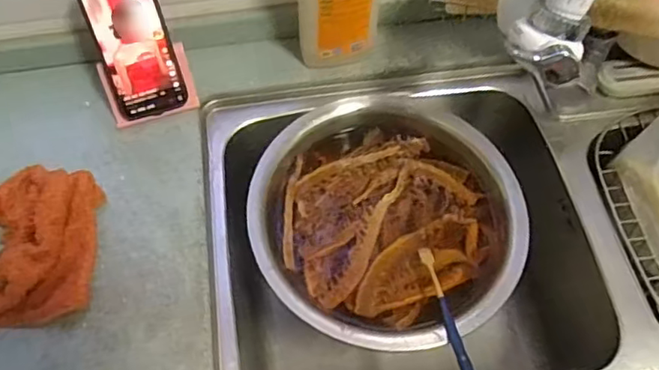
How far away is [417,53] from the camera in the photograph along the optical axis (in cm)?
76.3

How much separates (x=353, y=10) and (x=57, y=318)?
43.6 centimetres

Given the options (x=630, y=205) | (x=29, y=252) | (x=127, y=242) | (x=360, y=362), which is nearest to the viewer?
(x=29, y=252)

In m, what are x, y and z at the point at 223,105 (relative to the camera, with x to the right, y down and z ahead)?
(-0.129, -0.096, 0.705)

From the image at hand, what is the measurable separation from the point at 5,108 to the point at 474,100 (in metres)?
0.58

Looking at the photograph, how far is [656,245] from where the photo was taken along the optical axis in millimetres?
657

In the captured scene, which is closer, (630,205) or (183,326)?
(183,326)

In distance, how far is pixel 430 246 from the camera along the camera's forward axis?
677 millimetres

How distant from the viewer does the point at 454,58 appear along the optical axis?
74.6 cm

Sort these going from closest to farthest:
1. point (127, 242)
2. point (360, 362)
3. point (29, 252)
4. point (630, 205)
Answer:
1. point (29, 252)
2. point (127, 242)
3. point (630, 205)
4. point (360, 362)

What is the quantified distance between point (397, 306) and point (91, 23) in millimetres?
443

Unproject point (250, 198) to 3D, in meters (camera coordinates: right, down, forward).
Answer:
(-0.089, 0.015, 0.651)

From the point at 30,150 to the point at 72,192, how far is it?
0.12 meters

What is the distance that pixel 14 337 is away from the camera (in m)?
0.55

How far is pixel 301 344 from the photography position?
2.488ft

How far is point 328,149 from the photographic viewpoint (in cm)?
75.8

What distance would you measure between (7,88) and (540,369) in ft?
2.40

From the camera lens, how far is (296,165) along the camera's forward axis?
705 mm

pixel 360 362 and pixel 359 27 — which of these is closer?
pixel 359 27

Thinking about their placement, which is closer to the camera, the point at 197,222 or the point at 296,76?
the point at 197,222

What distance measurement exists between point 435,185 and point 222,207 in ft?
0.83

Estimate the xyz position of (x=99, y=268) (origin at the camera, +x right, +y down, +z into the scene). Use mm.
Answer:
(-230, 83, 579)

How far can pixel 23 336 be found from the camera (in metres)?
0.55
